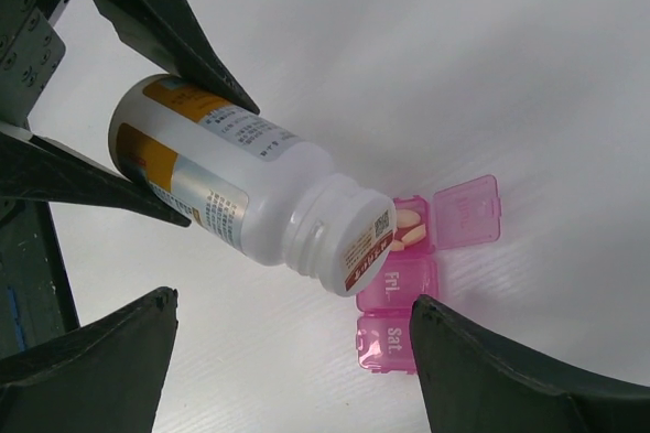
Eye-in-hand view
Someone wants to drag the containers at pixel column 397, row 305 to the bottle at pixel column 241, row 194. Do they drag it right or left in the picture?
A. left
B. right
A
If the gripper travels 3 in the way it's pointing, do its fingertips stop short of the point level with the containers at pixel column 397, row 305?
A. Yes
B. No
B
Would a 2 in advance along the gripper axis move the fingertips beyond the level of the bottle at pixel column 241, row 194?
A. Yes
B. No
A
